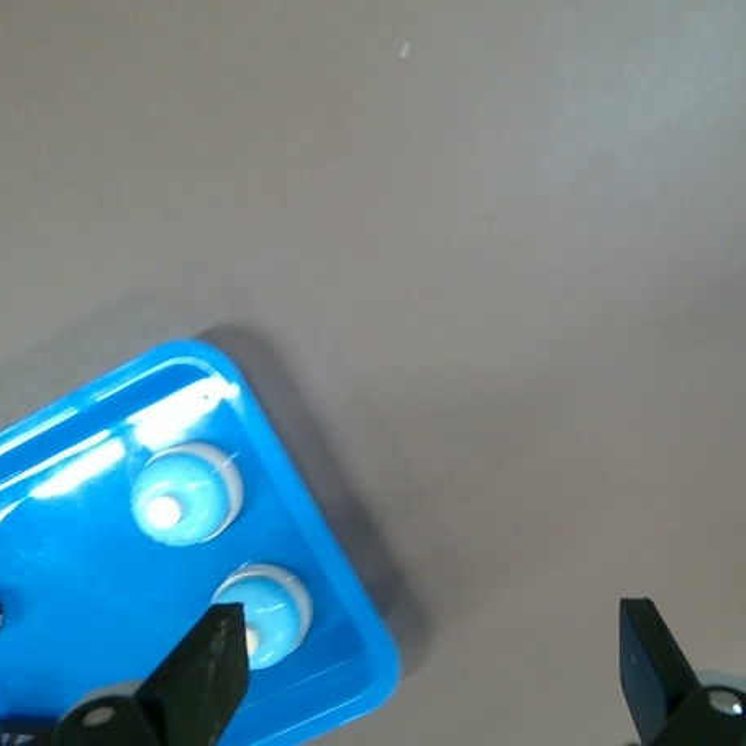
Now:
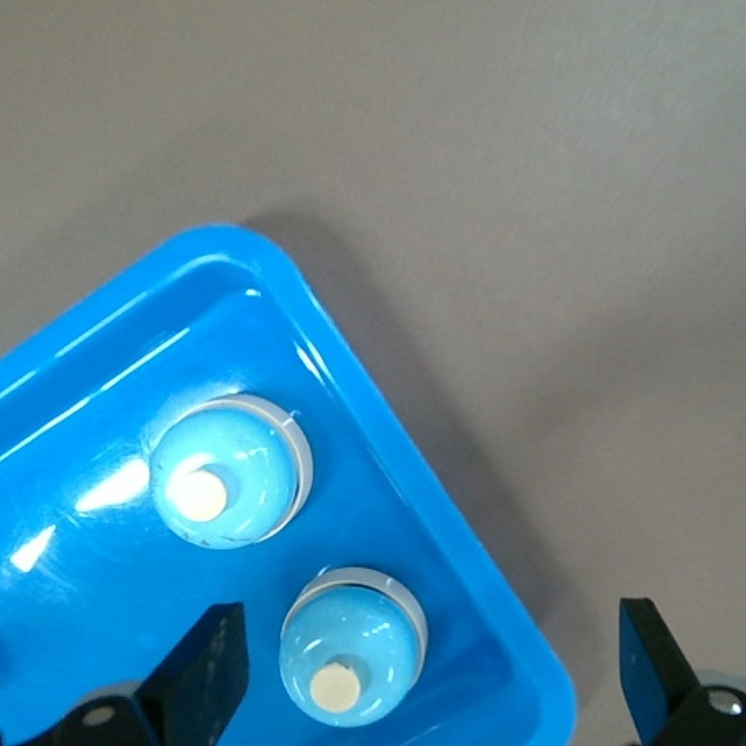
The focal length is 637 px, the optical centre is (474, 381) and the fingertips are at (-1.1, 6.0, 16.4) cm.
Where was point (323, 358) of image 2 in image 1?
[252, 431]
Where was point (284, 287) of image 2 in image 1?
[228, 381]
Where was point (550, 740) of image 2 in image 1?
[374, 696]
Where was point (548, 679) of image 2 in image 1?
[383, 654]
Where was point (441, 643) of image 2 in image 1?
[320, 623]
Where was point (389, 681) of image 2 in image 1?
[278, 641]
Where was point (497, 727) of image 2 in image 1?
[347, 682]
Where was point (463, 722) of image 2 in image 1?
[328, 677]
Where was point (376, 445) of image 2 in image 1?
[283, 490]
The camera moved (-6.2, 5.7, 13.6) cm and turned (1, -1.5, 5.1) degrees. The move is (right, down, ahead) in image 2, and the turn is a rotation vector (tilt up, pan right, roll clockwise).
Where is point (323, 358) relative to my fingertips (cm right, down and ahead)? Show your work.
Same point in image 1: (252, 431)
Lens distortion: small
With the camera's turn undone = (252, 431) rotated by (-1, 1.5, -5.1) degrees = (276, 460)
Disparity in y = 460 - 358 = 102 px
Pixels from centre = 460 - 381 = 79 px
Depth = (focal length * move down - pixels from centre * move ahead) / disparity = (637 * 5.7 - 79 * 13.6) / 102 = (3630.9 - 1074.4) / 102 = 2556.5 / 102 = 25.1 cm
Right of the camera = (x - centre x) * depth / focal length = (323 - 474) * 25.1 / 637 = -5.9 cm
Down from the camera = (y - centre y) * depth / focal length = (358 - 381) * 25.1 / 637 = -0.9 cm
From the fingertips = (right, down, depth) - fingertips = (-5.9, -0.9, 25.1) - (-1.1, 6.0, 16.4) = (-4.8, -6.9, 8.7) cm
Between the fingers? no
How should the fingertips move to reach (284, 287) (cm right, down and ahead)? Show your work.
Same point in image 1: (228, 381)
Lens distortion: small
With the camera's turn undone = (228, 381) rotated by (-1, 1.5, -5.1) degrees = (248, 413)
Disparity in y = 413 - 287 = 126 px
Pixels from centre = 413 - 381 = 32 px
Depth = (focal length * move down - pixels from centre * move ahead) / disparity = (637 * 5.7 - 32 * 13.6) / 126 = (3630.9 - 435.2) / 126 = 3195.7 / 126 = 25.4 cm
Right of the camera = (x - centre x) * depth / focal length = (284 - 474) * 25.4 / 637 = -7.6 cm
Down from the camera = (y - centre y) * depth / focal length = (287 - 381) * 25.4 / 637 = -3.7 cm
From the fingertips = (right, down, depth) - fingertips = (-7.6, -3.7, 25.4) - (-1.1, 6.0, 16.4) = (-6.5, -9.7, 9.0) cm
Between the fingers? no
